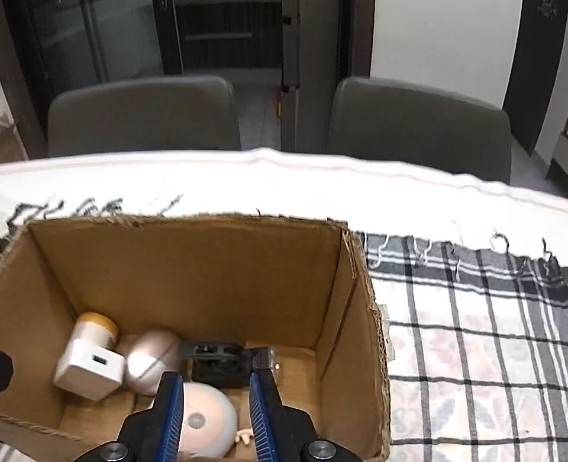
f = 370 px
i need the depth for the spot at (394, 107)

approximately 60.4cm

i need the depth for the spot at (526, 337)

approximately 34.4cm

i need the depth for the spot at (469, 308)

approximately 37.2cm

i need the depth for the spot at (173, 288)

approximately 26.5cm

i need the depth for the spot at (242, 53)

approximately 298.3cm

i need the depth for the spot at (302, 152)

approximately 177.4cm

